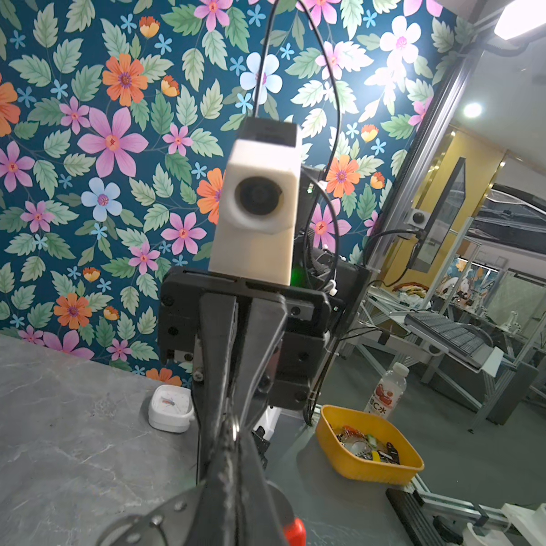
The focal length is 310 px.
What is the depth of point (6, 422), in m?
0.507
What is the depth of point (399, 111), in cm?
68.4
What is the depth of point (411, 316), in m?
0.640
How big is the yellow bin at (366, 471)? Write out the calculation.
Physical size ≈ 26.1 cm
Edge pixels: (316, 436), (422, 459)
Size in the image = sqrt((422 - 316)^2 + (459 - 436)^2) = 108 px
